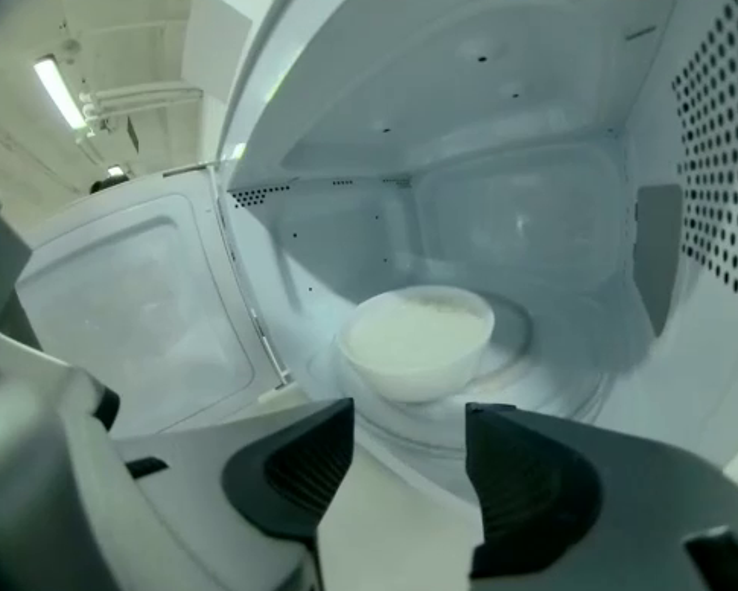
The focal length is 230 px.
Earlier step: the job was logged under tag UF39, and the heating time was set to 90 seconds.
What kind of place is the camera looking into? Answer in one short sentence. It is looking into the pale interior of a microwave oven.
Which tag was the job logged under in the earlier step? UF39
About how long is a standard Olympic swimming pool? 50 metres
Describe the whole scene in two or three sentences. A gripper with two dark, ridged fingertips is reaching towards an open microwave. Inside, a white bowl with pale contents sits on a clear round plate, and the door hangs open on the left. A room with a bright ceiling light can be seen behind the door.
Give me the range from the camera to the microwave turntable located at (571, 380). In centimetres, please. around 11.5 cm
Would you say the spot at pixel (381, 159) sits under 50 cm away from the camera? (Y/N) Y
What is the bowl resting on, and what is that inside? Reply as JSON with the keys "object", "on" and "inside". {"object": "bowl", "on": "round turntable", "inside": "microwave"}
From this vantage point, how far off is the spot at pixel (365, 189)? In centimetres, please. around 29.5 cm
